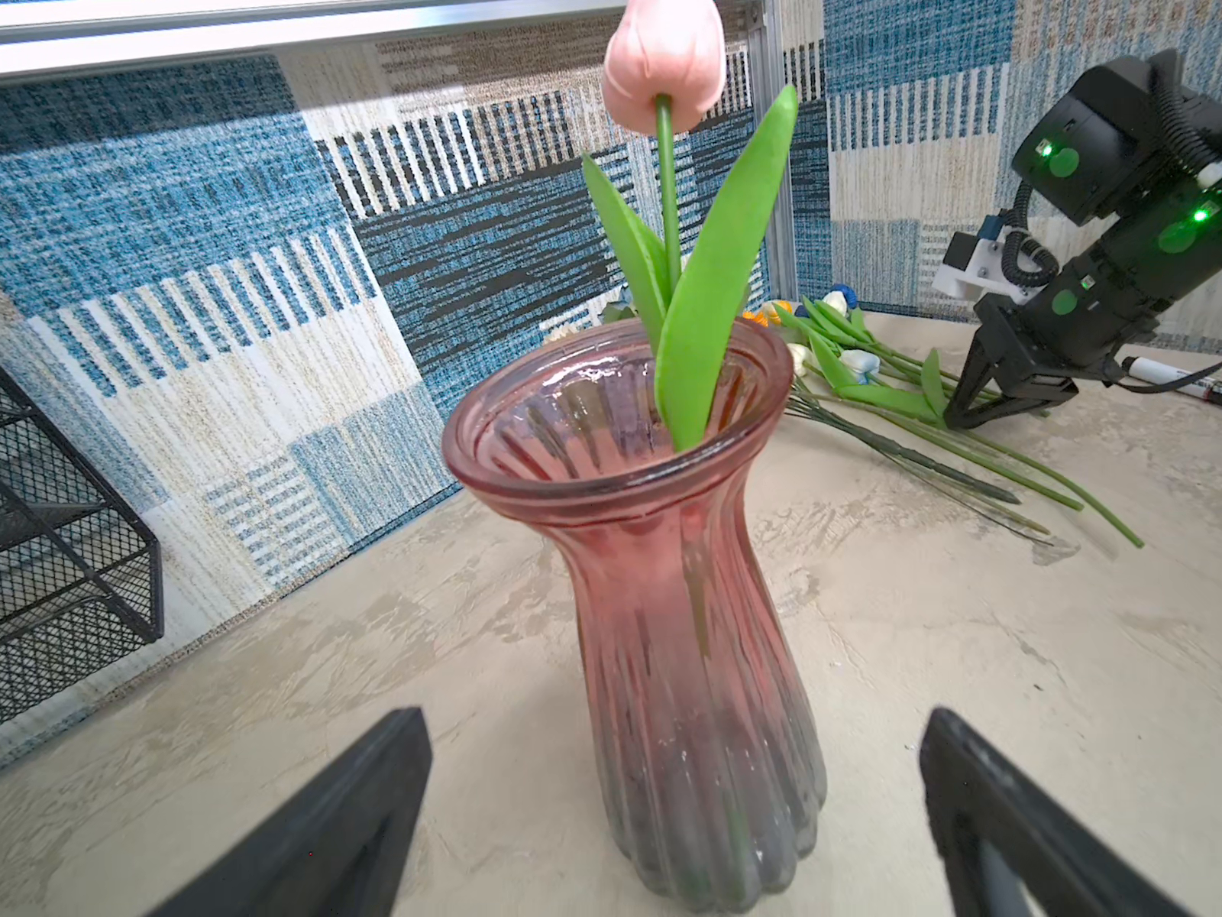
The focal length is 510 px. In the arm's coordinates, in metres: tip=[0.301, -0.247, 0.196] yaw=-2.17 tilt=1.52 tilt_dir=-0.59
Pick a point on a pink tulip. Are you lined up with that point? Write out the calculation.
Pink tulip: pixel (664, 52)
Spot straight below the gripper: below the picture
Error right in the picture ≈ 0.020 m
Error up in the picture ≈ 0.116 m
Picture right, in the arm's axes = (cos(yaw), sin(yaw)) = (cos(-2.17), sin(-2.17)) = (-0.564, -0.826)
Picture up, in the arm's axes = (-sin(yaw), cos(yaw)) = (0.826, -0.564)
Move = error right × picture right + error up × picture up = 0.020 × (-0.564, -0.826) + 0.116 × (0.826, -0.564) = (0.085, -0.082) m
Goal = tip + move = (0.301, -0.247) + (0.085, -0.082) = (0.386, -0.329) m
Distance to move = √(0.085² + (-0.082)²) = 0.118 m
Lined up (within 0.02 m)? 0.118 ≥ 0.02, so no
